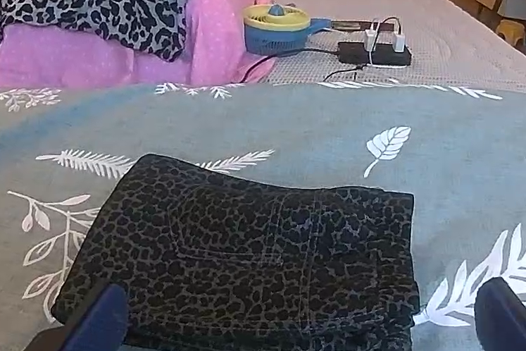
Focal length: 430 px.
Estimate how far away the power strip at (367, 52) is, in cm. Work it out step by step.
Physical size ≈ 22.5 cm
Edge pixels: (337, 52), (410, 54)
Apparent size = √((410 - 337)² + (54 - 52)²) = 73 px
Distance from the camera = focal length · physical size / apparent size = 430 · 22.5 / 73 = 132.5 cm
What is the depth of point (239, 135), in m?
0.561
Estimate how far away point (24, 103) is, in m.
0.581
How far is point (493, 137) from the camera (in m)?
0.567
